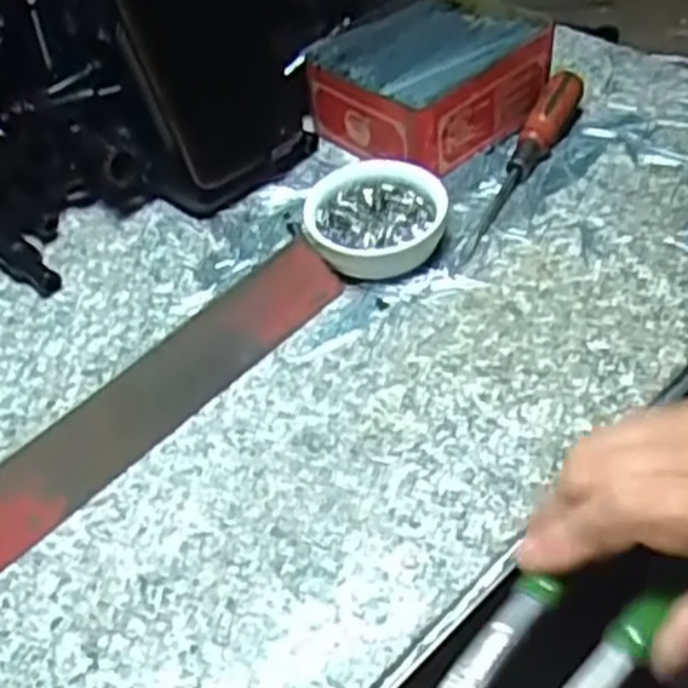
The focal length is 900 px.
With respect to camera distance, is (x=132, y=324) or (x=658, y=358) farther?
(x=132, y=324)

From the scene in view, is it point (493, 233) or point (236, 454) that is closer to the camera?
point (236, 454)

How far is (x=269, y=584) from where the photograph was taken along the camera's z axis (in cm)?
35.1

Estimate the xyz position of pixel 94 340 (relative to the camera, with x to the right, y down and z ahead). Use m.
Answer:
(-0.127, 0.000, 0.467)

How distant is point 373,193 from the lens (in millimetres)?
502

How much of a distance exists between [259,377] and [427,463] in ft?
0.32

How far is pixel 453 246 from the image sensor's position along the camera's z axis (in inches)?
19.18

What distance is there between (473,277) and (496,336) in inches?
1.78

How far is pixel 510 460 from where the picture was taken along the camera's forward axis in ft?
1.26

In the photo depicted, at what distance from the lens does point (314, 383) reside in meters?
0.43

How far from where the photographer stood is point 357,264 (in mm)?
467

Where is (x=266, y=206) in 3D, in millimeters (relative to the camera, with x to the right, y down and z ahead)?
(-44, -76, 531)

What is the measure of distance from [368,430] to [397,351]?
0.05 metres

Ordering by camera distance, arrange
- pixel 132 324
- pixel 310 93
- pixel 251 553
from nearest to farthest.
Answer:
pixel 251 553
pixel 132 324
pixel 310 93

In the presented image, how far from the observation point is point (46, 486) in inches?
15.31

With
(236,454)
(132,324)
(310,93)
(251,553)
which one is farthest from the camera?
(310,93)

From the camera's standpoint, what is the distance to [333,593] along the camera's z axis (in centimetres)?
34.5

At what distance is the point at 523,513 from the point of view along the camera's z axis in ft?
1.19

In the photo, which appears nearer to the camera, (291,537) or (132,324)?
(291,537)

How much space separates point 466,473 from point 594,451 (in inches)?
4.26

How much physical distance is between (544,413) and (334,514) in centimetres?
10.6

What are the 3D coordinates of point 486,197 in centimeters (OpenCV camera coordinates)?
(8.0, -7.9, 51.4)

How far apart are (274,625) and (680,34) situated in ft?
1.75
